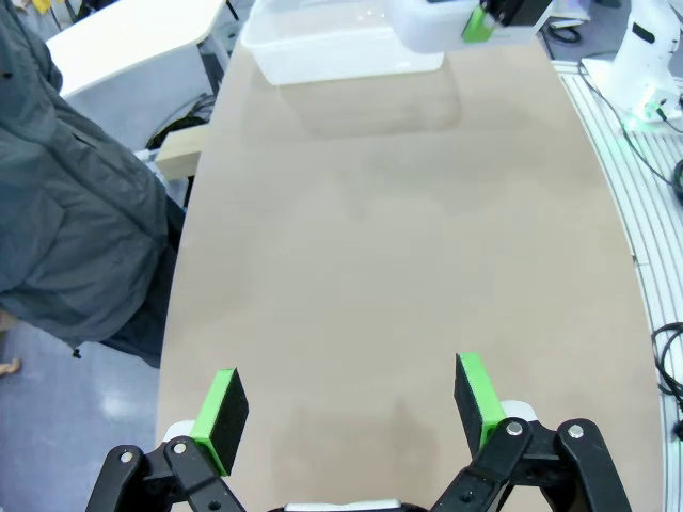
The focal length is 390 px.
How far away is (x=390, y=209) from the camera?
0.475 metres

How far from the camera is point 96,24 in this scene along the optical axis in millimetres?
1001

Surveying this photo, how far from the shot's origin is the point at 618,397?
1.111ft

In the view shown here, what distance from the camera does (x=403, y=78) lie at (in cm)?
57.1

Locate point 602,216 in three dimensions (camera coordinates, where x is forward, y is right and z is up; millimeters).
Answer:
(429, 340, 61)

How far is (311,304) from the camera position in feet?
1.441

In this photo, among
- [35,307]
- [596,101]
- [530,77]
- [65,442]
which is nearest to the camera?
[35,307]

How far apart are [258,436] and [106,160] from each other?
452 mm

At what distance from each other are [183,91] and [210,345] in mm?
2179

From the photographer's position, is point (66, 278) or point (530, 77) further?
point (530, 77)

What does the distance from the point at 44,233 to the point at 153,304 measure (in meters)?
0.243

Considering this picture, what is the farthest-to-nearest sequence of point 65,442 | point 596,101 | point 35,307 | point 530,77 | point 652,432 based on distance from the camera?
point 65,442, point 596,101, point 530,77, point 35,307, point 652,432

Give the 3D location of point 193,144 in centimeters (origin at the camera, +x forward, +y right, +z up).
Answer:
(152.3, -64.3, 50.3)

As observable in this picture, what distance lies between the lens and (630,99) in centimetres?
61.5

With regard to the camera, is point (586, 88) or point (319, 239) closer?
point (319, 239)

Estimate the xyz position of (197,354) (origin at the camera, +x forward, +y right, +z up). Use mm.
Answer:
(431, -174, -110)

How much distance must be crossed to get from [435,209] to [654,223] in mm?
468

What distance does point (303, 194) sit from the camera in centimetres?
50.3

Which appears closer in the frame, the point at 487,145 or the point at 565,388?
the point at 565,388

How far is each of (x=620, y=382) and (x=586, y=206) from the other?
22.9 cm

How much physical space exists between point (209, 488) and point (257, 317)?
369 millimetres

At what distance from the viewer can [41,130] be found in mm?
367

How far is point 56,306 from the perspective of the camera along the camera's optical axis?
17.19 inches
